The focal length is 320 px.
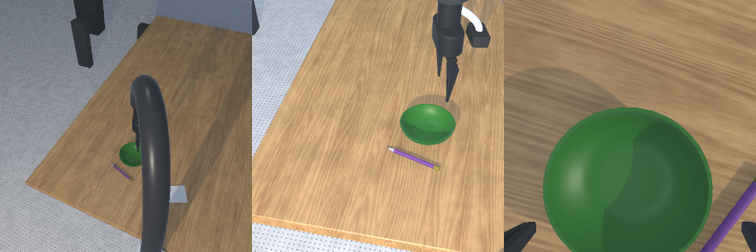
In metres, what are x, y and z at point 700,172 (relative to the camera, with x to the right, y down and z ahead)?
(0.056, 0.037, 0.249)

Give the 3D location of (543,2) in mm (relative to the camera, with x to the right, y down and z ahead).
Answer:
(-70, -101, 272)

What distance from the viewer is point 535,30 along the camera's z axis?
10.83 inches

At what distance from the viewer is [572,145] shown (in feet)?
0.852

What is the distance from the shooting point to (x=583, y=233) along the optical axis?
10.56 inches

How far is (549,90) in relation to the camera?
279 mm

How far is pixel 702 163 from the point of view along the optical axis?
24.1 centimetres

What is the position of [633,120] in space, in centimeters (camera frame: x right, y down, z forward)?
(0.3, -0.4, 25.7)

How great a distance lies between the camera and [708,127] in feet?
0.887

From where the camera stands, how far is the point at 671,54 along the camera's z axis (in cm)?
26.7

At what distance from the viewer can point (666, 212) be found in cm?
27.4

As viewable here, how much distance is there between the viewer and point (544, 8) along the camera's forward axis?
272 mm
